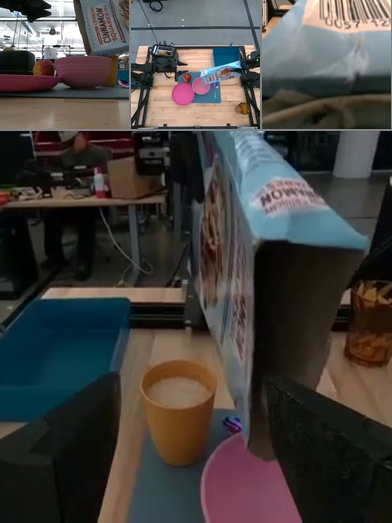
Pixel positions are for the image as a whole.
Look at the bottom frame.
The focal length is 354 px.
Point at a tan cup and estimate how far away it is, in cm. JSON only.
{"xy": [178, 410], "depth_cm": 33.7}
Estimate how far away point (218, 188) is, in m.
0.277
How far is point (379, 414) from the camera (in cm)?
46.0
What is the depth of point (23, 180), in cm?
297.4
